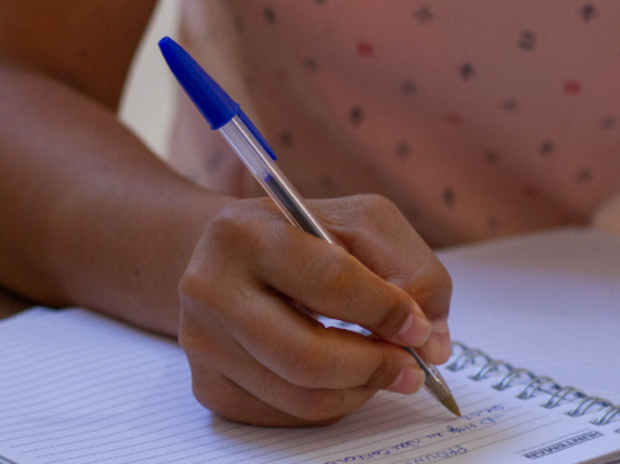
the blue ballpoint pen near x=266, y=168 observed depth	37.0 centimeters
3D dist the spot at pixel x=299, y=258 to the blue ballpoint pen near x=266, y=168	3.3 centimeters
the spot at pixel x=299, y=258 depth estimate	35.8 centimeters
Distance (the spot at pixel x=221, y=259, the spot at pixel x=289, y=365)	4.1 centimeters
the spot at pixel x=289, y=365 depth	35.8 centimeters
